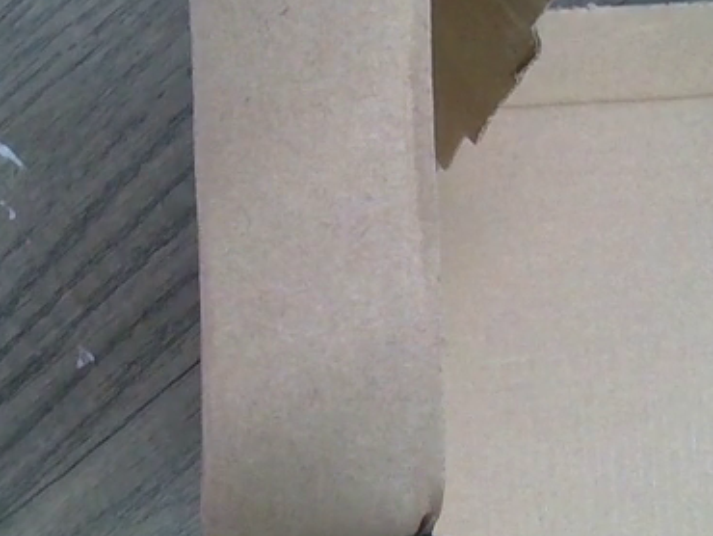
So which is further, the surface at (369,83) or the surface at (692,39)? surface at (692,39)
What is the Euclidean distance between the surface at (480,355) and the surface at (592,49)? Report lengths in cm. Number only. 9
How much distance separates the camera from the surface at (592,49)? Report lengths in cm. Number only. 23
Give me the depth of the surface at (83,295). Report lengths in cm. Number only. 21
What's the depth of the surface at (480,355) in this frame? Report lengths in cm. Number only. 22
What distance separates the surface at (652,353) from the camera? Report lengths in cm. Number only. 22
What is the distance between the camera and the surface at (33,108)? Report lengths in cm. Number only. 22
